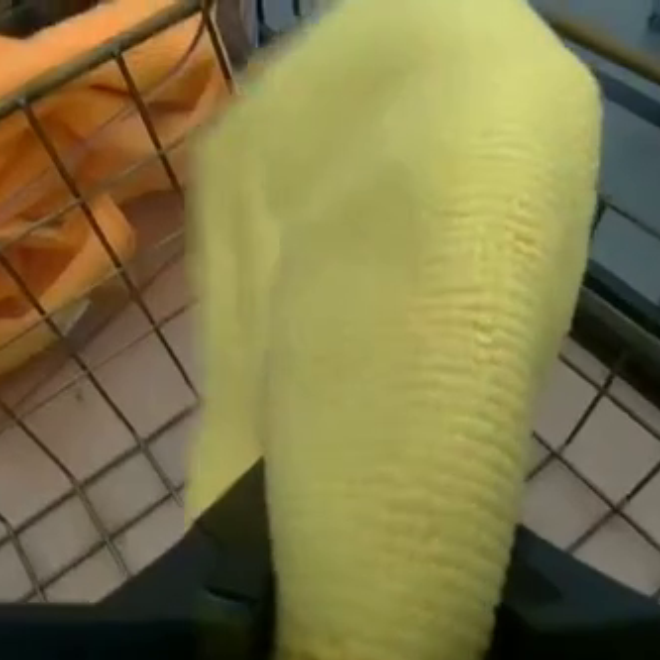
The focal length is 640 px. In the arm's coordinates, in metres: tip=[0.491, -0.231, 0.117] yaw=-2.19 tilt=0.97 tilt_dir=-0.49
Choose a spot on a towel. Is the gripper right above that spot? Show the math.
Towel: pixel (409, 339)
Going straight down, the gripper lands at: (346, 469)
Offset right in the picture ≈ 0.011 m
Offset up in the picture ≈ -0.005 m (as if seen from straight overhead; perspective puts the point's pixel above the landing spot)
Picture right, in the arm's axes = (cos(yaw), sin(yaw)) = (cos(-2.19), sin(-2.19)) = (-0.580, -0.814)
Picture up, in the arm's axes = (-sin(yaw), cos(yaw)) = (0.814, -0.580)
Move = offset right * picture right + offset up * picture up = 0.011 * (-0.580, -0.814) + (-0.005) * (0.814, -0.580) = (-0.010, -0.006) m
New position = tip + move = (0.491, -0.231) + (-0.010, -0.006) = (0.481, -0.237) m
Length of the move = sqrt((-0.010)^2 + (-0.006)^2) = 0.012 m
Lined up (within 0.02 m)? 0.012 < 0.02, so yes
